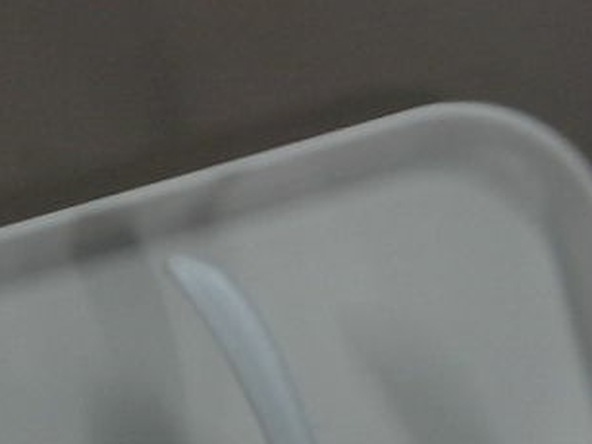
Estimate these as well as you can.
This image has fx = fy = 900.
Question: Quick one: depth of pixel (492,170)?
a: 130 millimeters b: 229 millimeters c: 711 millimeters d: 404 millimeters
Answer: b

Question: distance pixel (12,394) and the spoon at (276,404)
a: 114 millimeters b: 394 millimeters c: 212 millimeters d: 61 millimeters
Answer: d

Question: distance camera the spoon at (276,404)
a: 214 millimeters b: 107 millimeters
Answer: a

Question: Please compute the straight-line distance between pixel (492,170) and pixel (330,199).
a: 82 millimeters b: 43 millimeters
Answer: b

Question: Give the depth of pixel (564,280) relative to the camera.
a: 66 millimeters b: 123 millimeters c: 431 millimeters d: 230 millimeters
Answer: d

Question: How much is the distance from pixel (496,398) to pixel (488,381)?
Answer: 5 millimeters

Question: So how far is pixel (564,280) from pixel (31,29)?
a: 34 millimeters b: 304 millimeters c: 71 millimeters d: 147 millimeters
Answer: d

